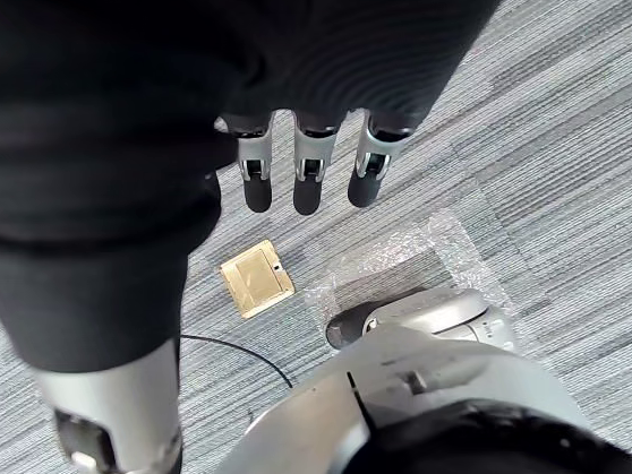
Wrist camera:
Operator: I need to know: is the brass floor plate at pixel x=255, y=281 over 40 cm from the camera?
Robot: Yes.
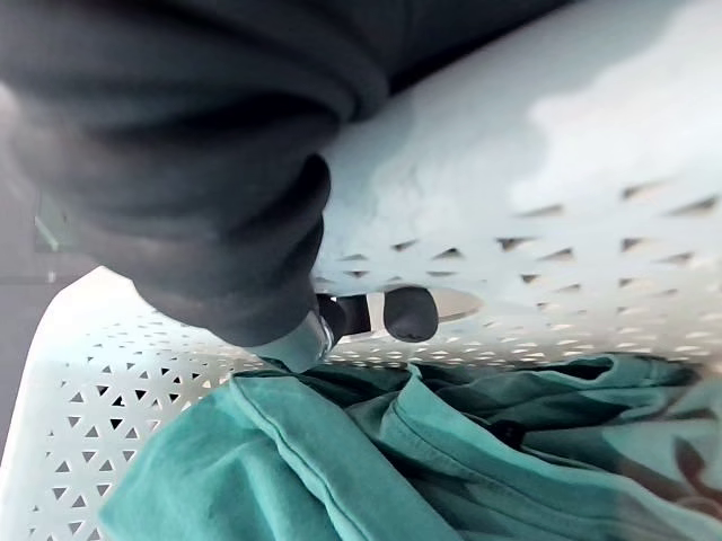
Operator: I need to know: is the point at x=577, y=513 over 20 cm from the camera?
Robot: No.
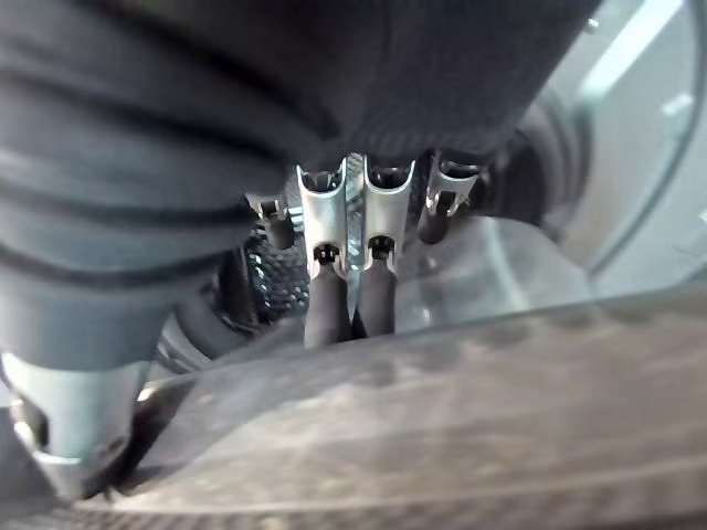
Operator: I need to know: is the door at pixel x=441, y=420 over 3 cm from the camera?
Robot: Yes.
